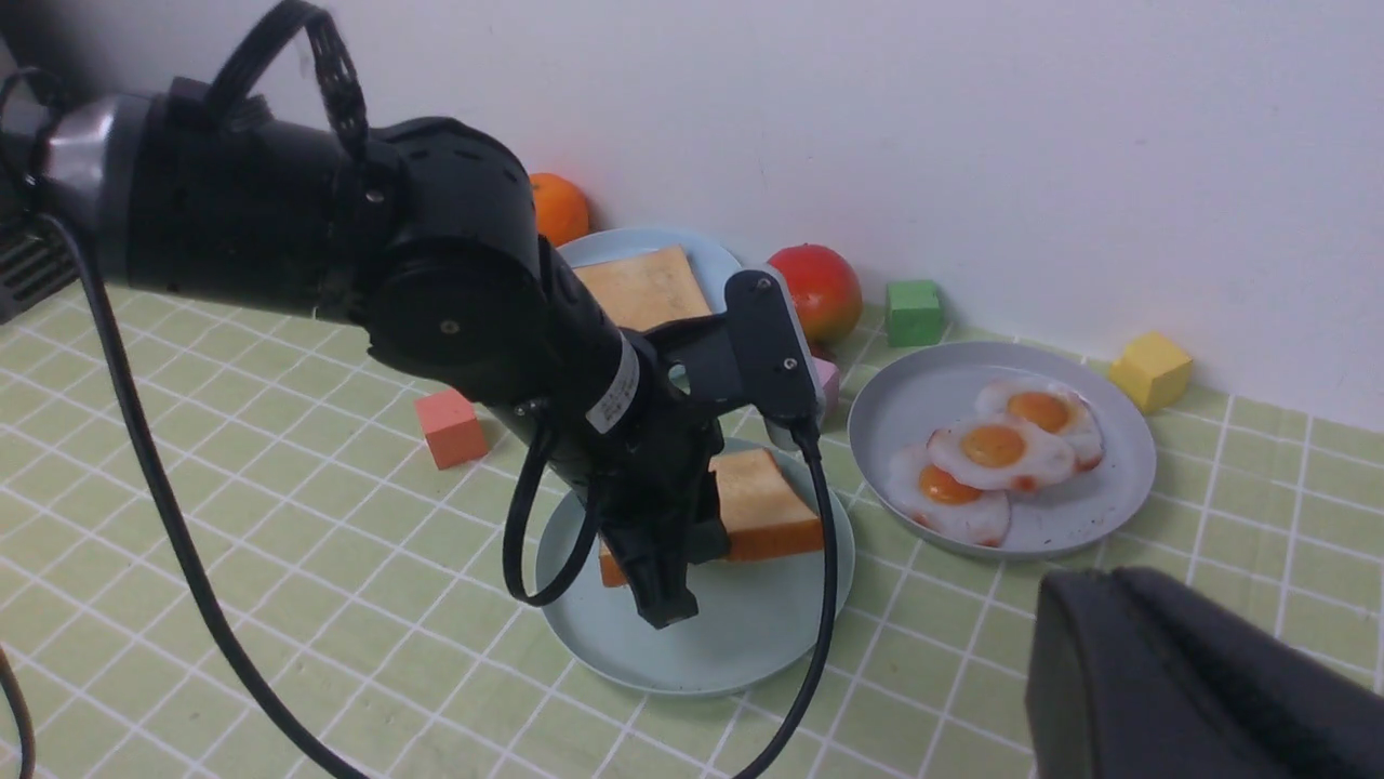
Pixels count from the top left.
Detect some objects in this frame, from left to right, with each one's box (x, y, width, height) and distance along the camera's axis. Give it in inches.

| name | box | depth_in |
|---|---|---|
| gray plate | [848, 342, 309, 217] | 26.5 |
| fried egg | [886, 444, 125, 102] | 23.6 |
| green block | [886, 280, 59, 67] | 27.4 |
| fried egg | [927, 413, 149, 79] | 23.9 |
| fried egg | [975, 378, 129, 94] | 25.3 |
| yellow block | [1108, 332, 85, 81] | 24.7 |

